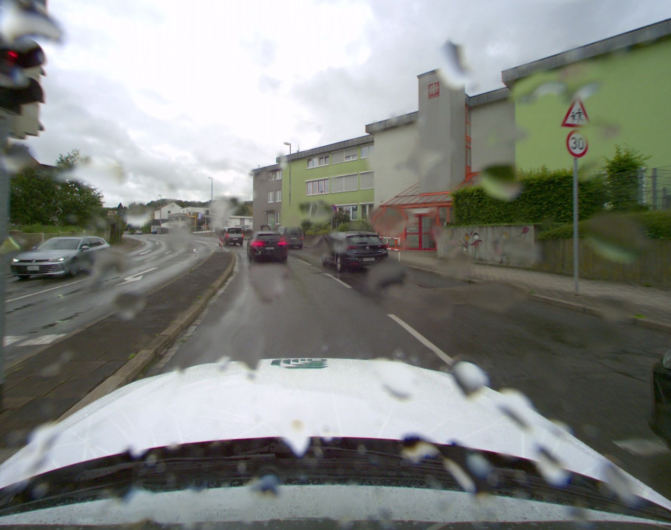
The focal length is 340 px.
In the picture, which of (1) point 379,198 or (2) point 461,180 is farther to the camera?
(1) point 379,198

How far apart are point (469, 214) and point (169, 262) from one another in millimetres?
14293

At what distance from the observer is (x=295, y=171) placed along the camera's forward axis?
4196 cm

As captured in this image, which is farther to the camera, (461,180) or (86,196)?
(86,196)

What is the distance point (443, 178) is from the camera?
2283cm

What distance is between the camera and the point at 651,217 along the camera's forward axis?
8867mm

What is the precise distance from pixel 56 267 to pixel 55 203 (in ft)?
67.1

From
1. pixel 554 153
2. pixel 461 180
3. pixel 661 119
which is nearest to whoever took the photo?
pixel 661 119

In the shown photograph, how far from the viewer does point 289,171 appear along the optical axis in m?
42.6

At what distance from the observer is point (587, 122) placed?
24.4 ft

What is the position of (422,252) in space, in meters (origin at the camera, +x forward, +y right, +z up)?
(19.21, 4.56, 0.74)

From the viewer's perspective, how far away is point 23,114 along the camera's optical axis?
2280 millimetres

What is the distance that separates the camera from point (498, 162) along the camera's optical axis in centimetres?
2507

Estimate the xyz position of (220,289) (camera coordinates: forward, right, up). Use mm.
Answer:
(8701, -3022, -627)

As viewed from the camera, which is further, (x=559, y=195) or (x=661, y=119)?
(x=661, y=119)

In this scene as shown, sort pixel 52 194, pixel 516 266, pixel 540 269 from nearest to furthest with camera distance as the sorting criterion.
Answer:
pixel 540 269, pixel 516 266, pixel 52 194

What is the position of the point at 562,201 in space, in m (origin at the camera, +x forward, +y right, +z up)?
(12.10, 7.37, 2.14)

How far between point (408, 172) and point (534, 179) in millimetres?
17618

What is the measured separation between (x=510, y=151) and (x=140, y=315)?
25.9 metres

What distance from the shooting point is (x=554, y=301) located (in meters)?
7.30

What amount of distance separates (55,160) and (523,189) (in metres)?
33.9

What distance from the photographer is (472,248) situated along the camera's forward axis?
14637 millimetres

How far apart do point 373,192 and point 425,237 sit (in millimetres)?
14115
